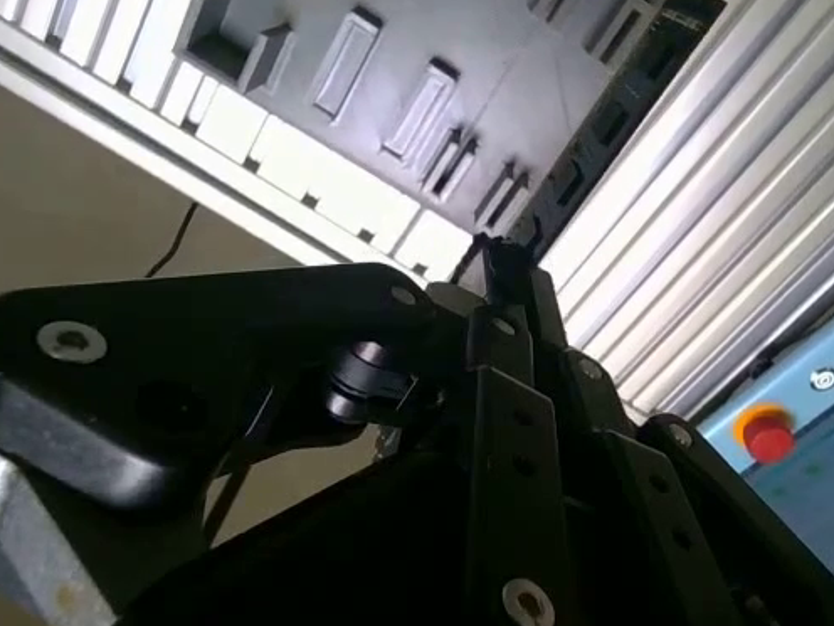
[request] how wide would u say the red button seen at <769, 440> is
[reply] Around 3 cm, I'd say.
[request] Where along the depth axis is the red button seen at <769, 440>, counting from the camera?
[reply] Estimated at 41 cm.
